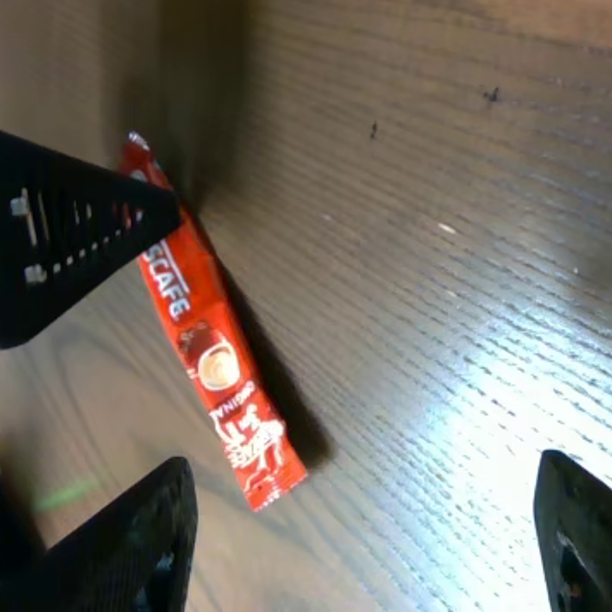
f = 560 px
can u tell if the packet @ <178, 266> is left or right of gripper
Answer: left
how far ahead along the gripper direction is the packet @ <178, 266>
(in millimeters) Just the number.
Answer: 132
